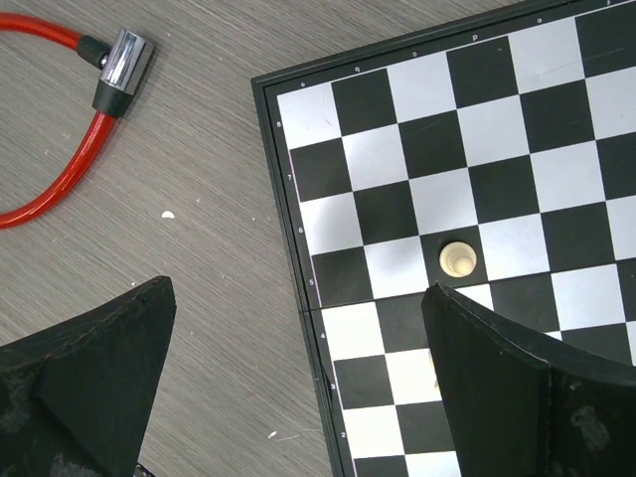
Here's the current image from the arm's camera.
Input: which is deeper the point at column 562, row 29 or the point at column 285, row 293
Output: the point at column 285, row 293
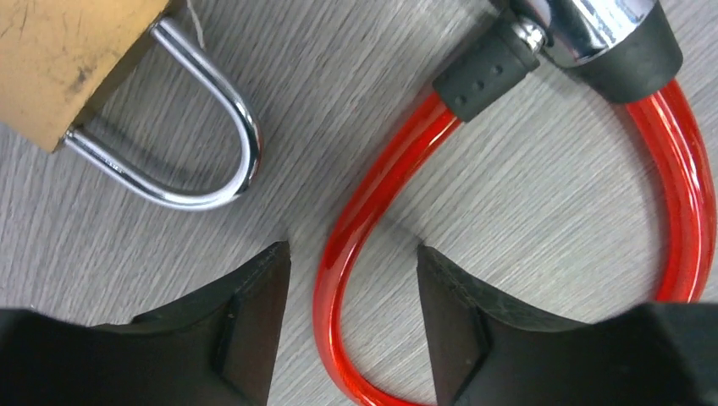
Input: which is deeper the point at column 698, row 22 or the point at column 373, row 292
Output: the point at column 373, row 292
